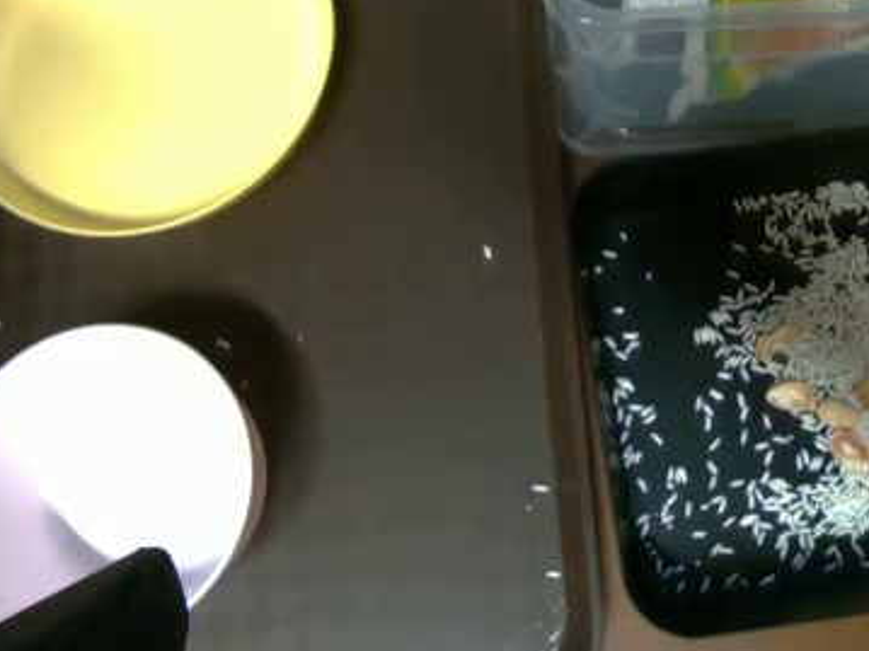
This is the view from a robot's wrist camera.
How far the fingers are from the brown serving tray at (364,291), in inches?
roughly 10.8 in
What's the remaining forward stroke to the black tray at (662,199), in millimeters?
roughly 271 mm
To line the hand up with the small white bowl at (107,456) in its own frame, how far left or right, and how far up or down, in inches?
left 7.6 in, then down 4.7 in
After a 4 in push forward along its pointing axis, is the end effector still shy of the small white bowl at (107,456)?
yes
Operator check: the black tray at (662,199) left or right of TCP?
right
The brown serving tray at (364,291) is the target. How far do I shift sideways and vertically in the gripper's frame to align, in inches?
left 3.4 in, then down 2.3 in
